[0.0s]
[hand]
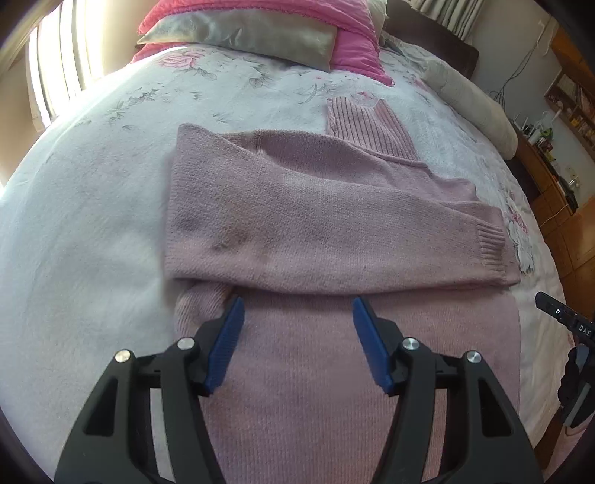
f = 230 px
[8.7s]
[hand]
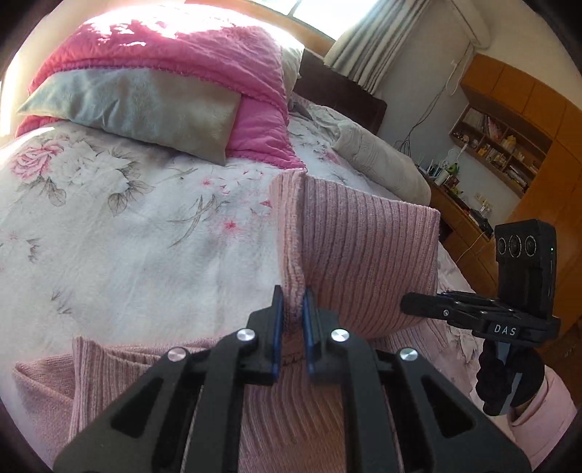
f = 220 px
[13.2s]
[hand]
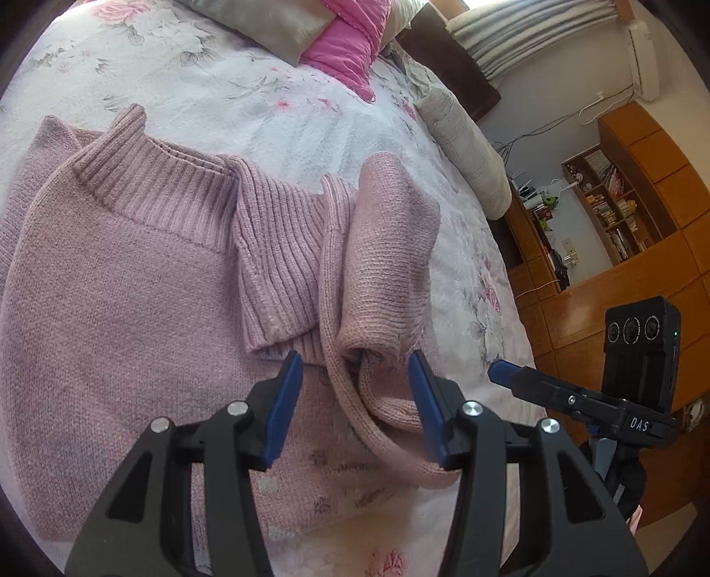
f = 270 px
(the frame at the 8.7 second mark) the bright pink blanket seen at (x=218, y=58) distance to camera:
33.0 centimetres
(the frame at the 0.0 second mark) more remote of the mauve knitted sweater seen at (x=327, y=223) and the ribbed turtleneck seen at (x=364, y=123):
the ribbed turtleneck
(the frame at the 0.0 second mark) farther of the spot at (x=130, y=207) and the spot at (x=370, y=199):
the spot at (x=370, y=199)
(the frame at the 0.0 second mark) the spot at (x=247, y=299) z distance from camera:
15.7 centimetres
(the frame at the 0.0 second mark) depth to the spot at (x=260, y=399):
12.2 centimetres
